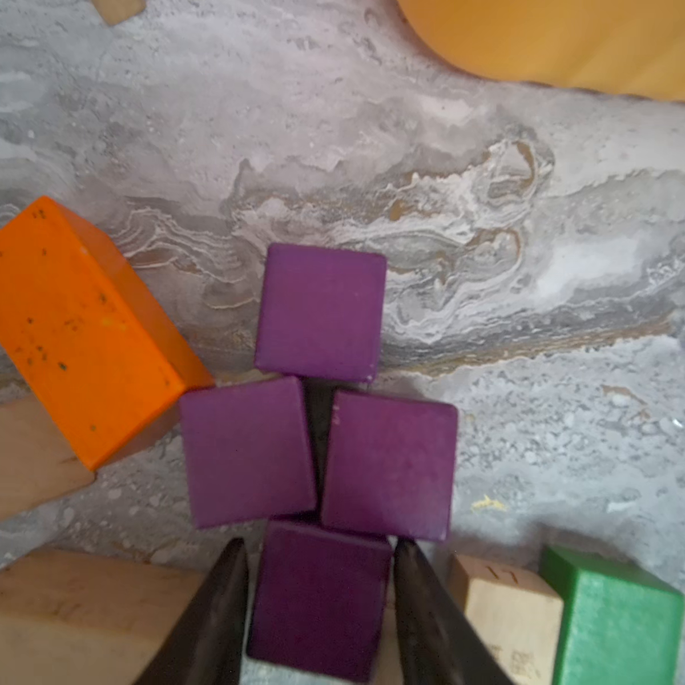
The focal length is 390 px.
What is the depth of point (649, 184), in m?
0.12
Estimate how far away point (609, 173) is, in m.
0.12
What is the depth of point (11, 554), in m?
0.12
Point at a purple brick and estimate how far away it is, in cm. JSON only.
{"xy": [317, 599], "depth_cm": 8.6}
